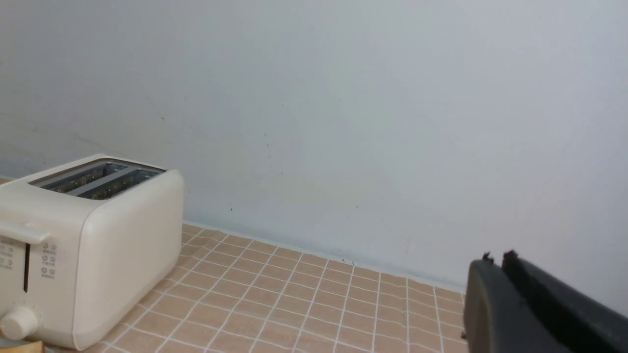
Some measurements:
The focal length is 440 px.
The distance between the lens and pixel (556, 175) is 0.752 m.
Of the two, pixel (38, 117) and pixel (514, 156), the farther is pixel (38, 117).
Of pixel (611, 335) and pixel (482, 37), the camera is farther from pixel (482, 37).
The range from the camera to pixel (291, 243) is 0.864 m.
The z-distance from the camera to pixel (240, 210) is 0.864 m.
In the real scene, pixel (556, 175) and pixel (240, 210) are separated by 0.568 m, point to point.
